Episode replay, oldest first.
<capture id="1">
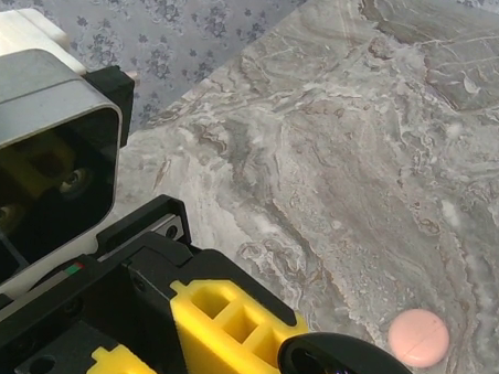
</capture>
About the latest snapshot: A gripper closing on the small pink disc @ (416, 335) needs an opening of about 4.9 cm.
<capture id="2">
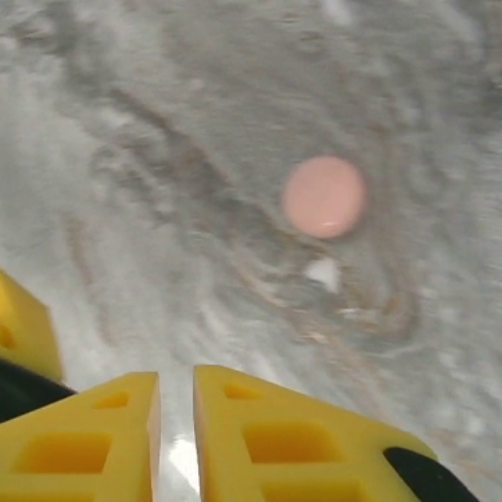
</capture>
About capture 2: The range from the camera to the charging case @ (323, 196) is 31.1 cm.
